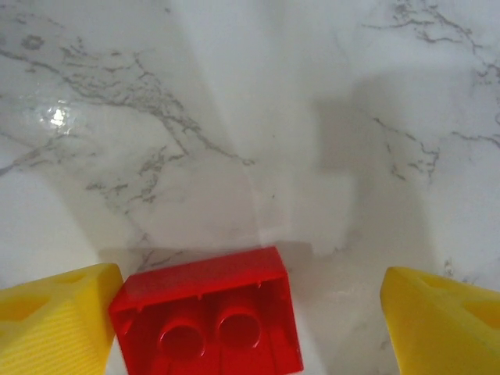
For alignment with the red lego located at (207,320), the direction of travel is left.
